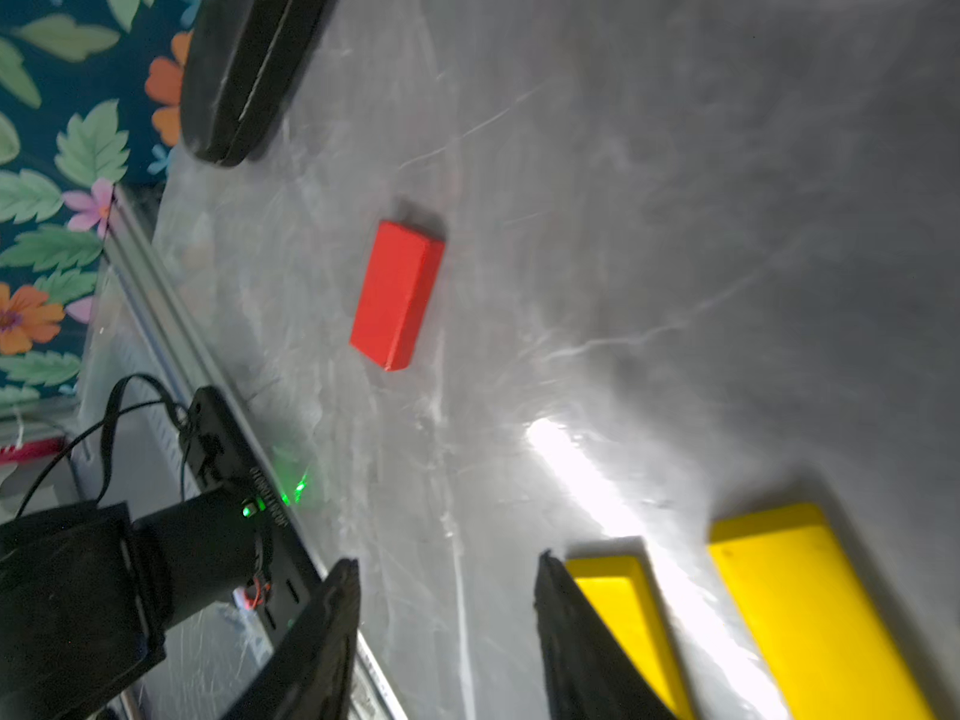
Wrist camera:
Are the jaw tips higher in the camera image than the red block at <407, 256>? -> No
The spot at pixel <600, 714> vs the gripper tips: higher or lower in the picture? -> Lower
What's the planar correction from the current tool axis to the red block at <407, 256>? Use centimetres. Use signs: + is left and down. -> (+1.1, -4.5)
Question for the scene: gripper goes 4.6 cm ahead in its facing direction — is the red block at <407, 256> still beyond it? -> Yes
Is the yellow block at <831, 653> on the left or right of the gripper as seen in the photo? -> right
